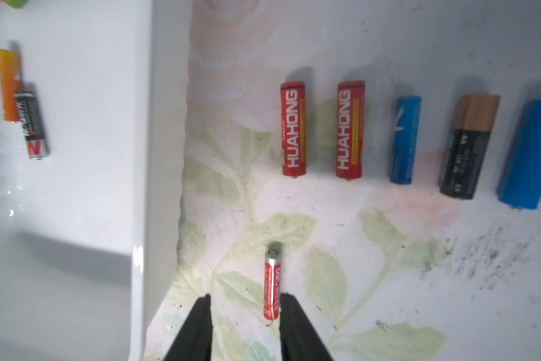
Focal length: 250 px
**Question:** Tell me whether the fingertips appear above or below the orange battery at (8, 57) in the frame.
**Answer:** The fingertips appear below the orange battery at (8, 57) in the frame.

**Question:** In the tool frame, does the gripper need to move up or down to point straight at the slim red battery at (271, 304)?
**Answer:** Go down.

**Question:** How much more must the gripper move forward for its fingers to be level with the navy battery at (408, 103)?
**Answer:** It's 6.1 centimeters.

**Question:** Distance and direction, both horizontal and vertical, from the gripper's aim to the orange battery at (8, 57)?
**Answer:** Shift it 15.0 centimeters left and 7.4 centimeters up.

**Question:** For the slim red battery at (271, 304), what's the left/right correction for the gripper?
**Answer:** It comes to 2.1 centimeters right.

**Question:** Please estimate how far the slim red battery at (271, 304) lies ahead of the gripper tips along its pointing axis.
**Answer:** About 4.1 centimeters along the axis.

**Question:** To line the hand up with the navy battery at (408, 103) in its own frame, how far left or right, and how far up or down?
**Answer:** It's 8.4 centimeters right and 5.8 centimeters up in the gripper's frame.

